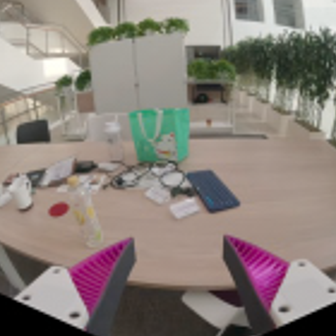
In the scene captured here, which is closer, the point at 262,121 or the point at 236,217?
the point at 236,217

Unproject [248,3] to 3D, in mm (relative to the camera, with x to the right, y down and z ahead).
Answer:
(2815, -5877, 5333)

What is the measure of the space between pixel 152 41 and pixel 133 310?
335.9 centimetres

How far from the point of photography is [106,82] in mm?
3179

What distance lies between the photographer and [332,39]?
64.30 inches

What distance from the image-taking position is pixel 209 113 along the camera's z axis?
3.780 m

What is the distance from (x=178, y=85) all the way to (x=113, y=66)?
111.3cm

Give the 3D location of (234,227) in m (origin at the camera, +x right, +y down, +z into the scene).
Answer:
(0.200, 0.182, 0.605)

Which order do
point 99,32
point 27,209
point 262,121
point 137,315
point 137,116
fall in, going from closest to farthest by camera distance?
point 27,209 < point 137,116 < point 137,315 < point 99,32 < point 262,121

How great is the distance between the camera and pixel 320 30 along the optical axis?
1764mm

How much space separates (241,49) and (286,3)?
8.578ft

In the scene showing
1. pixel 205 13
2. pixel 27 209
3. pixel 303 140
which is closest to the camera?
pixel 27 209

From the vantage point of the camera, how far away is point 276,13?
15.221 feet

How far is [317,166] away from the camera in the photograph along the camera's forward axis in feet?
2.854

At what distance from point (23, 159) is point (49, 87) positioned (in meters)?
4.620

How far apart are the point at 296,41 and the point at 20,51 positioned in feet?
18.486

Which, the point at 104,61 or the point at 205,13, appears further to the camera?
the point at 205,13

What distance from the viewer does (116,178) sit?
920mm

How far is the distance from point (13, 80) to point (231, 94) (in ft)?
14.943

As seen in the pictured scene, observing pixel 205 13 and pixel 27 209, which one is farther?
pixel 205 13

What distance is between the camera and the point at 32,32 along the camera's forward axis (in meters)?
3.794

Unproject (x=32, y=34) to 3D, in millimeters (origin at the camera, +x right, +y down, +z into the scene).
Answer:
(-3739, -3513, 3821)

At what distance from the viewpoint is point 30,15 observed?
3579 millimetres
